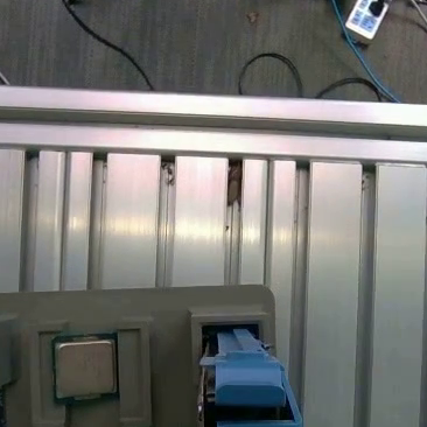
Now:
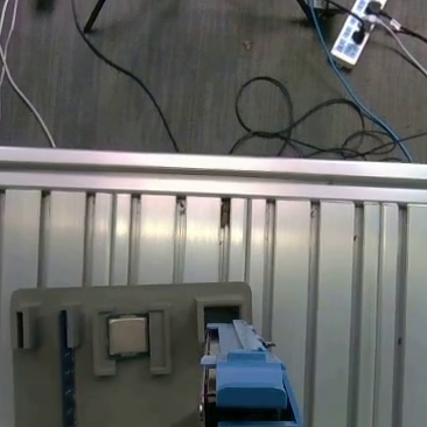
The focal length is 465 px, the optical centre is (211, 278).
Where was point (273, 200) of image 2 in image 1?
[306, 162]
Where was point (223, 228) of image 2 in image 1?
[231, 206]
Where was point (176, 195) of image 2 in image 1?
[161, 155]
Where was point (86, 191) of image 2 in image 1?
[26, 149]
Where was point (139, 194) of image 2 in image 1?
[105, 153]
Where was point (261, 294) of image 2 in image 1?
[289, 307]
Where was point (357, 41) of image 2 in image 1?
[375, 13]
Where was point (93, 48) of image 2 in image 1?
[80, 20]
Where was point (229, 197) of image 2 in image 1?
[240, 158]
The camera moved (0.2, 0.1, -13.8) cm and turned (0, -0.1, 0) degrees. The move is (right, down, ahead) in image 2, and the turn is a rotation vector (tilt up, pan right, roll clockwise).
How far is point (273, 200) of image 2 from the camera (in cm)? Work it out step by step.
Match in image 1: (306, 162)
Lens distortion: small
Without the rotation = (306, 162) rotated by (0, 0.1, 0) degrees = (307, 162)
Shift in y = 162 - 200 = -38 px
Pixels from centre = 162 - 278 = -116 px
Depth = (focal length * move down - pixels from centre * move ahead) / shift = (465 * 0.1 - (-116) * (-13.8)) / (-38) = (46.5 - 1600.8) / (-38) = -1554.3 / (-38) = 40.9 cm
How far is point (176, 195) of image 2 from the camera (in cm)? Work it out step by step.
Match in image 1: (161, 155)
Lens distortion: small
Without the rotation = (161, 155) rotated by (0, 0.1, 0) degrees = (162, 155)
Shift in y = 155 - 195 = -40 px
Pixels from centre = 155 - 278 = -123 px
Depth = (focal length * move down - pixels from centre * move ahead) / shift = (465 * 0.1 - (-123) * (-13.8)) / (-40) = (46.5 - 1697.4) / (-40) = -1650.9 / (-40) = 41.3 cm
